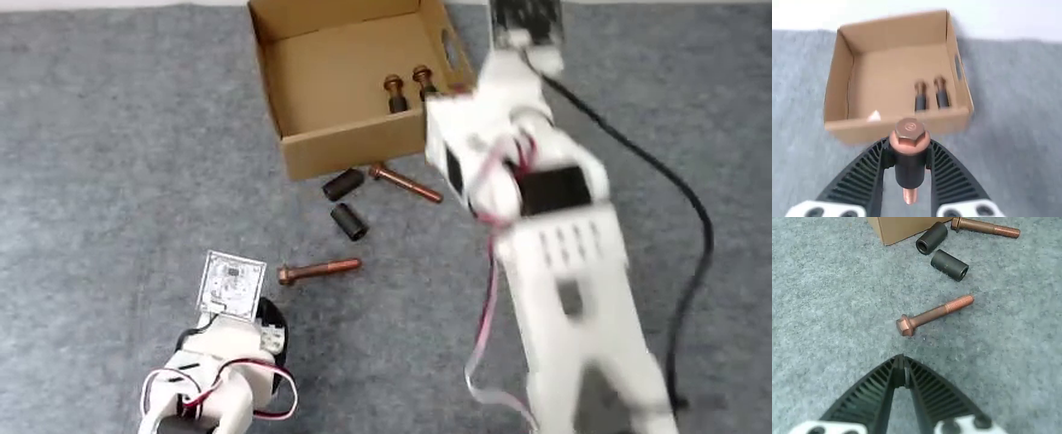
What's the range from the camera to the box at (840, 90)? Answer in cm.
Estimated at 32.6 cm.
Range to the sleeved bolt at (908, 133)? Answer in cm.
11.3 cm or so.
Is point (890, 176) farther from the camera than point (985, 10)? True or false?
false
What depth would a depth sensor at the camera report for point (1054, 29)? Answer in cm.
Around 35.8 cm.
